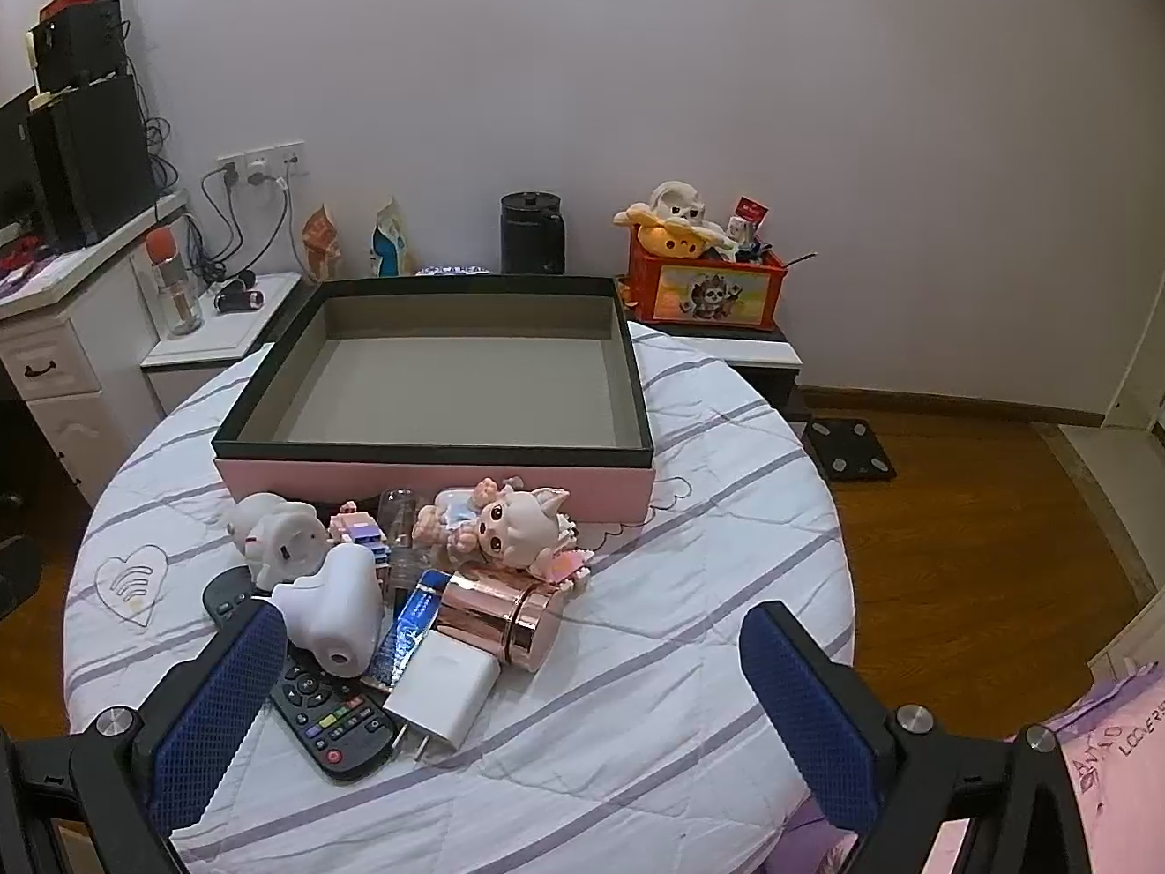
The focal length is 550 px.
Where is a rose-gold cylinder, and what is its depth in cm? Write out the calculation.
Position in the image: (502, 613)
Opposite edges: (483, 650), (518, 573)
Span in pixels = sqrt((518 - 483)^2 + (650 - 573)^2) = 85 px
True span ≈ 4.2 cm
Depth = focal length * true span / span in pixels = 550 * 4.2 / 85 = 27.2 cm
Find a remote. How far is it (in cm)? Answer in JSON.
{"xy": [335, 717], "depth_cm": 23.4}
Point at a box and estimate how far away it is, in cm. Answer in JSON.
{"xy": [429, 386], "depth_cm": 43.8}
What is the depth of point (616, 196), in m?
1.146
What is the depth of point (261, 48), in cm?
88.7
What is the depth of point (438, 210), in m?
1.181
